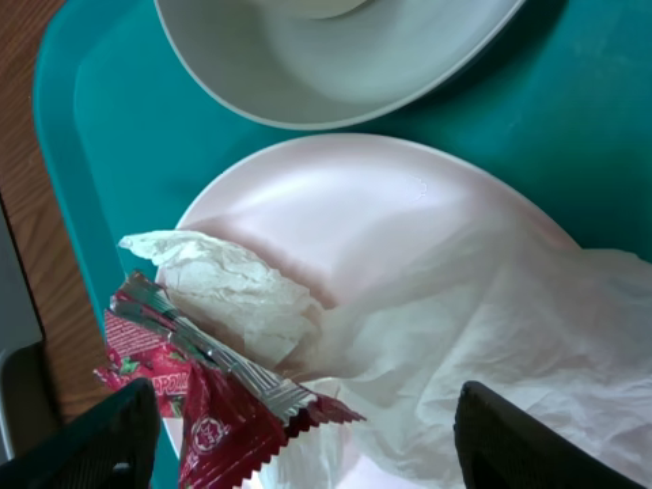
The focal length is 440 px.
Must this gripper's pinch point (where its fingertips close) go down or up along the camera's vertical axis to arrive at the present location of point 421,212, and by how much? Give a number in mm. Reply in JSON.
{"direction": "up", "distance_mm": 45}

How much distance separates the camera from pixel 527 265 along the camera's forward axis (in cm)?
12.2

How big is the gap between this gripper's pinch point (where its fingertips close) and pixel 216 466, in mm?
33

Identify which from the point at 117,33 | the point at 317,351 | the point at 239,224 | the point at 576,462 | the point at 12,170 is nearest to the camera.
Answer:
the point at 576,462

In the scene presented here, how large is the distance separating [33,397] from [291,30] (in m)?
0.285

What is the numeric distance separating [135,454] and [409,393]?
7.7cm

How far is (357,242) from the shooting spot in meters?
0.165

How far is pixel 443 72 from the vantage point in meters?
0.138

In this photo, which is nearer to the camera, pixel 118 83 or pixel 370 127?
pixel 370 127

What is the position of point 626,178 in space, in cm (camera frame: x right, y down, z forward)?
(8.5, -1.9, 12.8)

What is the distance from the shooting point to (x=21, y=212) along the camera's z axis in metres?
0.284

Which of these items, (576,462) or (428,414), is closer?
(576,462)

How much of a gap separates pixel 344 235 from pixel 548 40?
0.291 feet

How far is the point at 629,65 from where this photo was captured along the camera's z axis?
0.406 feet

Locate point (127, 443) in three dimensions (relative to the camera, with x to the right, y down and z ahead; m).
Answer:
(-0.036, 0.036, 0.078)

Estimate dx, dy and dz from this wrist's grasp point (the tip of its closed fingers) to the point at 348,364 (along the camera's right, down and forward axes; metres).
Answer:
(0.012, 0.003, 0.044)

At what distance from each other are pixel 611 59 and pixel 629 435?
9.9 cm

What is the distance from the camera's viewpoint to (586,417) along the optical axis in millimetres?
111

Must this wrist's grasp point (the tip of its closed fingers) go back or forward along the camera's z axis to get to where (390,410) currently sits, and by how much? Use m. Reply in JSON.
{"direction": "forward", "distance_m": 0.035}

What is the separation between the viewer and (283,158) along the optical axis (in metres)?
0.157

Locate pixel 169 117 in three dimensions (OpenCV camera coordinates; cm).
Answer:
(-7.5, -6.1, 20.6)

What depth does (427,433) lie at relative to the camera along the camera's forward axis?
0.418 ft

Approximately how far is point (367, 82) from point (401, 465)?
12.2 cm

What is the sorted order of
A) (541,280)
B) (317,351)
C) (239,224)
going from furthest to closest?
(239,224), (317,351), (541,280)

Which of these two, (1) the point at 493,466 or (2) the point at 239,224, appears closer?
(1) the point at 493,466

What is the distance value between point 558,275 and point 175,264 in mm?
133

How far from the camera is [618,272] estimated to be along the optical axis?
0.115 meters
